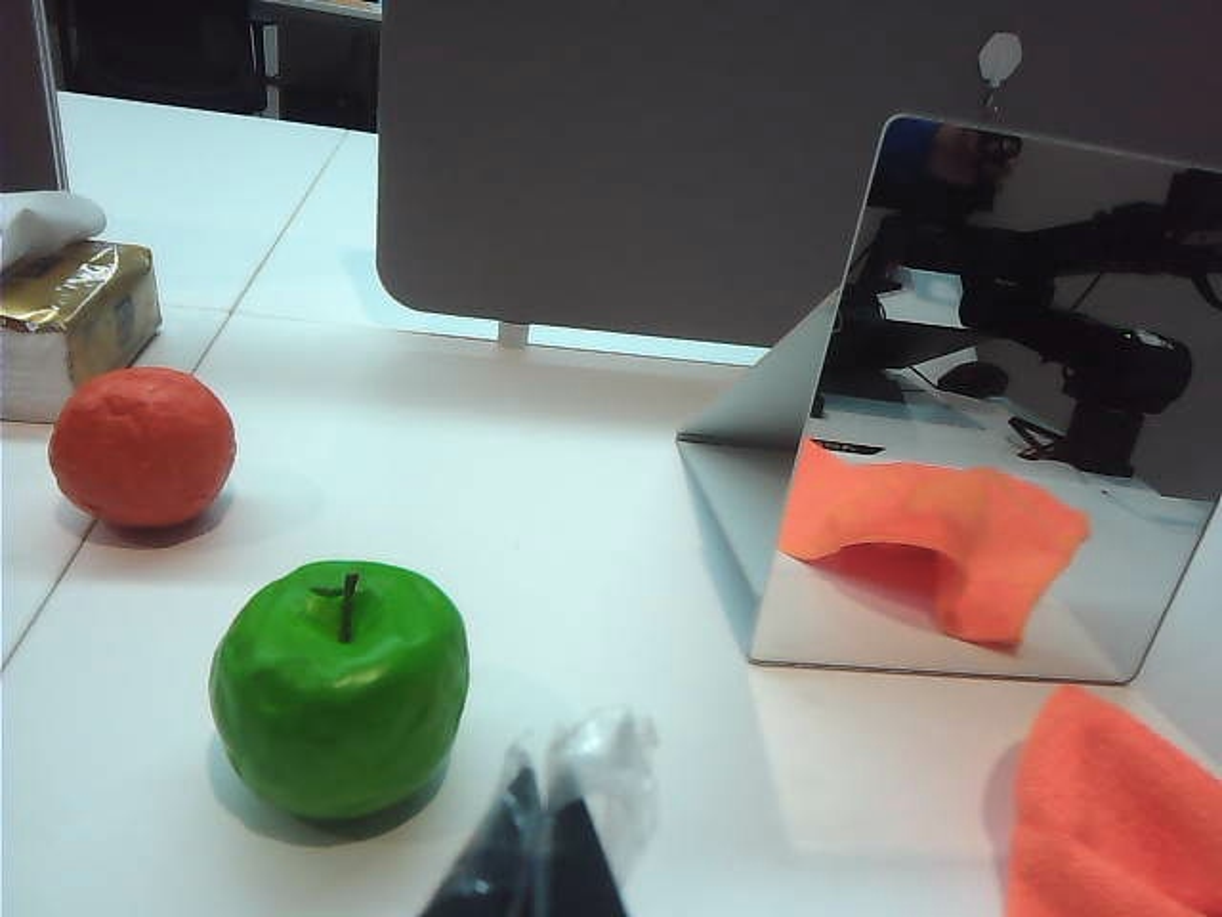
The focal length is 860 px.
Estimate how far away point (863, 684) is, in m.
0.393
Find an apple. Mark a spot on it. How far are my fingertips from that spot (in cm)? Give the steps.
Where the fingertips would meet: at (542, 808), depth ≈ 9.5 cm
Apple: at (337, 682), depth ≈ 25.5 cm
Forward = object depth - fingertip depth = 25.5 - 9.5 = 16.0 cm
Right of the fingertips ≈ -7.6 cm
Down from the fingertips ≈ 2.7 cm
Straight-line distance = √(forward² + right² + down²) = √(16.0² + (-7.6)² + 2.7²) = 17.9 cm
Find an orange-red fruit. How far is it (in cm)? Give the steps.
Pixel: (142, 440)
Edges: (143, 367), (143, 526)
Size in the image = 526 - 367 = 159 px
Real size ≈ 6.9 cm
Depth = focal length × real size / size in the image = 860 × 6.9 / 159 = 37.3 cm
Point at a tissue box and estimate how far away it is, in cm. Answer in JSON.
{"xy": [79, 310], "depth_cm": 46.3}
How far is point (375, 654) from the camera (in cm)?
26.4
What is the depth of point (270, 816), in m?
0.288
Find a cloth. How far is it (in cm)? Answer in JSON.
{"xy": [999, 533], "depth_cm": 36.9}
